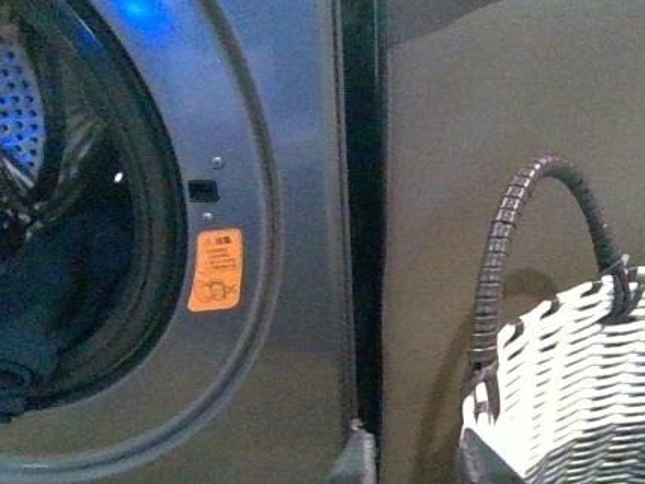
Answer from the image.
Let me know whether the orange sticker at pixel (218, 283) exceeds 60 mm in width.
Answer:
no
How far back from the lens is the washing machine at pixel (166, 68)? No need to be exact.
Answer:
It's roughly 347 mm from the lens.
What's the depth of the orange sticker at pixel (218, 283) in this frame? No need to be exact.
Answer:
Estimated at 421 mm.
